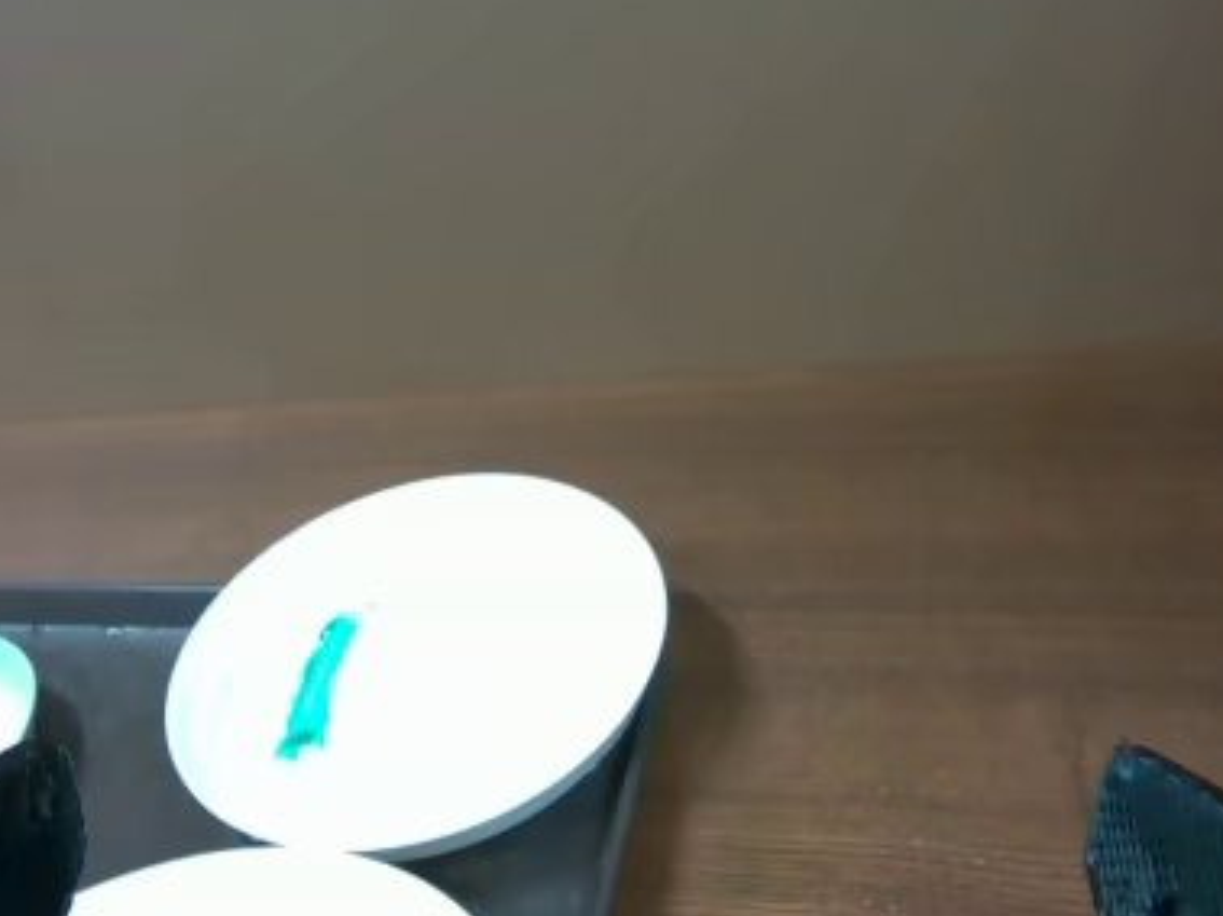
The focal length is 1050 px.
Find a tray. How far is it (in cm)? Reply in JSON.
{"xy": [95, 632], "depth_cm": 46.9}
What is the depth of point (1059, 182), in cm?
54.7
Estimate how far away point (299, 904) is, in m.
0.30
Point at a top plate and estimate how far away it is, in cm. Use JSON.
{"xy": [412, 671], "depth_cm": 39.7}
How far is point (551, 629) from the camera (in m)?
0.40
